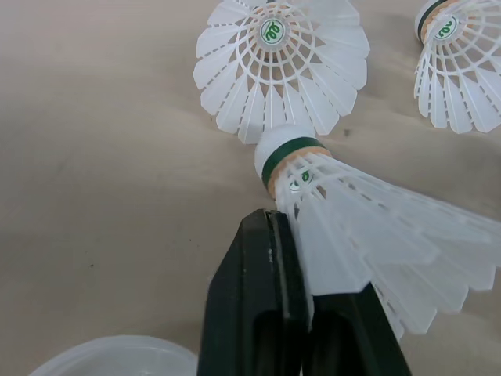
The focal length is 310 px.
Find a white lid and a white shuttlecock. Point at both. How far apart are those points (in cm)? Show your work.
White lid: at (280, 135), depth ~ 11.6 cm
White shuttlecock: at (280, 62), depth ~ 13.5 cm
Gap across the image ~ 3.6 cm
Depth gap = 13.5 - 11.6 = 1.9 cm
Total distance = sqrt(gap across the image**2 + depth gap**2) = sqrt(3.6**2 + 1.9**2) = 4.1 cm
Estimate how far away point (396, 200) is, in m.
0.08
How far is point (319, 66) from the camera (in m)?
0.14
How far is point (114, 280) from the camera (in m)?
0.09
